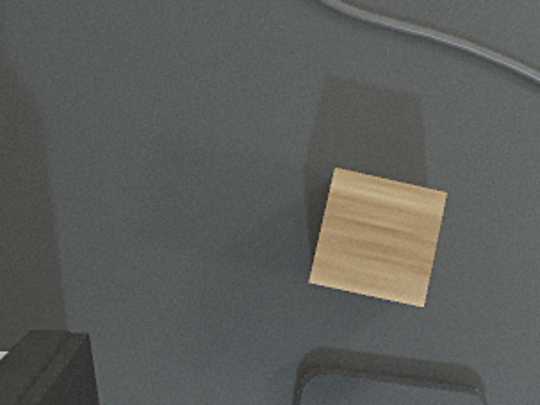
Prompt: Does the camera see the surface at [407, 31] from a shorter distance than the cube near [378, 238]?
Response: Nope

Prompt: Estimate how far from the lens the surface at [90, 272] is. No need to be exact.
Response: 25 cm

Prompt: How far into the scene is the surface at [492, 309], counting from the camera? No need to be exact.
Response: 23 cm

